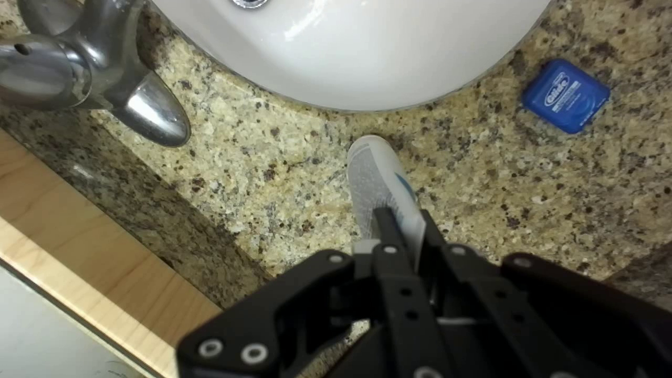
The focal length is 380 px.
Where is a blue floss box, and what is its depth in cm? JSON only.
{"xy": [565, 96], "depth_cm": 28.4}
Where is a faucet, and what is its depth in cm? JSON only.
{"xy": [71, 64], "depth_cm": 24.8}
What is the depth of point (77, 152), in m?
0.299
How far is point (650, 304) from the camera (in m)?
0.102
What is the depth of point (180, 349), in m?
0.082
